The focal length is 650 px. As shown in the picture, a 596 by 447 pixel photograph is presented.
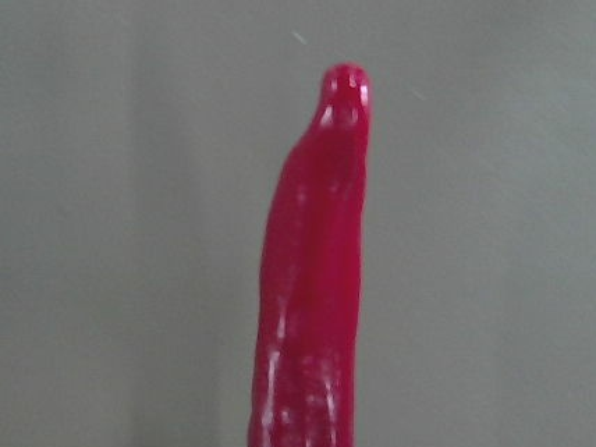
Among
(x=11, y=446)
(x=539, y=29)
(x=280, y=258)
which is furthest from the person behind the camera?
(x=539, y=29)

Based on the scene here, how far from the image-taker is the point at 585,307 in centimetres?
26.8

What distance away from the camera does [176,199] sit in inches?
10.74

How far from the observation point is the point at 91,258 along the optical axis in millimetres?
265

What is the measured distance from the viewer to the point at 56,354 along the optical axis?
0.255 meters

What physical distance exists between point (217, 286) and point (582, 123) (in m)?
0.170

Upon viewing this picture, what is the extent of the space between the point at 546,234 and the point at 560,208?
0.013 m

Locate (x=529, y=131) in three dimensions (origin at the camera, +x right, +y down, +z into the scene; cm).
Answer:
(9.9, -3.9, 28.5)

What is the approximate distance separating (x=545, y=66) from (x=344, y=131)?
161mm

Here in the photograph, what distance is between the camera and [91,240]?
10.51 inches

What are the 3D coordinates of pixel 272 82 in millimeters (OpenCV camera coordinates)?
(-11, -62, 287)

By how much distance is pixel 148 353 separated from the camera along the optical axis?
10.13 inches

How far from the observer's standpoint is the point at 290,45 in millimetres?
291

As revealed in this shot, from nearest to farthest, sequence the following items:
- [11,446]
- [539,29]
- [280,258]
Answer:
[280,258]
[11,446]
[539,29]

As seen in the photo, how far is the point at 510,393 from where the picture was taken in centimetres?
25.9

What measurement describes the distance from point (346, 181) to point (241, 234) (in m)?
0.110

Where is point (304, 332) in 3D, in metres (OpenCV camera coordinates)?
(0.002, 0.027, 0.158)

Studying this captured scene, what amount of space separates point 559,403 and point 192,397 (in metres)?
0.145

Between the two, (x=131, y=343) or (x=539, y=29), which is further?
(x=539, y=29)

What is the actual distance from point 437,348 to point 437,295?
0.021 meters

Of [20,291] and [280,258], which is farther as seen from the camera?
[20,291]

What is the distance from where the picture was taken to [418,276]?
269 millimetres

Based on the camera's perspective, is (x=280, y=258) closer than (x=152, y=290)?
Yes
